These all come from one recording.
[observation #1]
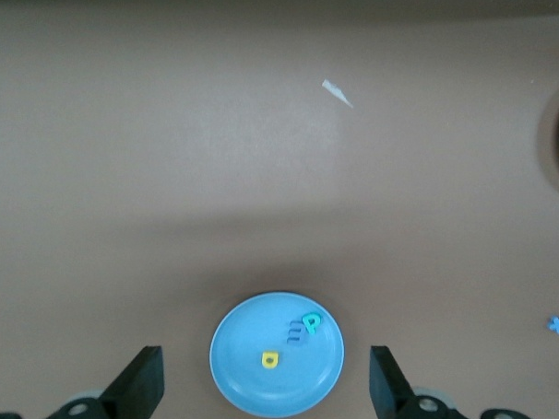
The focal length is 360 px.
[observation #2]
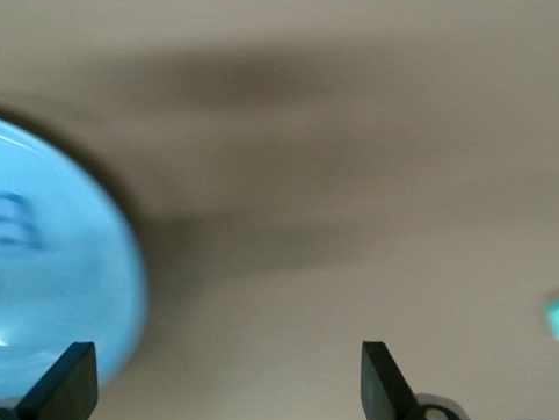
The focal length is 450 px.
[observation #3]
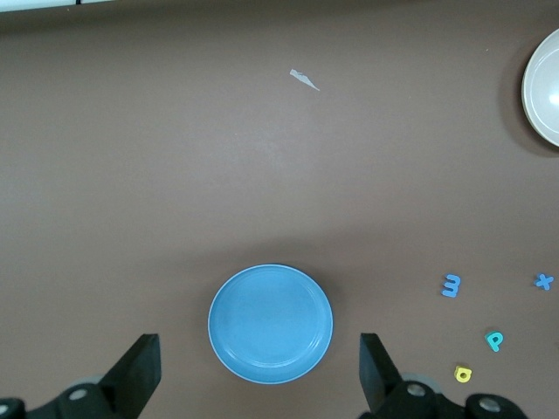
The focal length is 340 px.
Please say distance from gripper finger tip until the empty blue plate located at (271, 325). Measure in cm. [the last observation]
40.8

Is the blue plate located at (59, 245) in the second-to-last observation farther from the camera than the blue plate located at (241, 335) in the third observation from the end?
no

